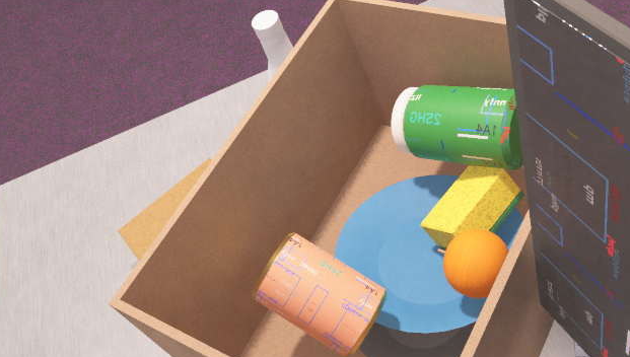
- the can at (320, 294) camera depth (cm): 62.7
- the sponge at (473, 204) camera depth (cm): 68.5
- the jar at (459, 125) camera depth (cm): 68.3
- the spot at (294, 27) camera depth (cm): 232.7
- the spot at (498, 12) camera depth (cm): 97.3
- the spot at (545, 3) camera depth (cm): 29.9
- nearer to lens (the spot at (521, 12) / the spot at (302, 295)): spot at (521, 12)
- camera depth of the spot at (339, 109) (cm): 81.5
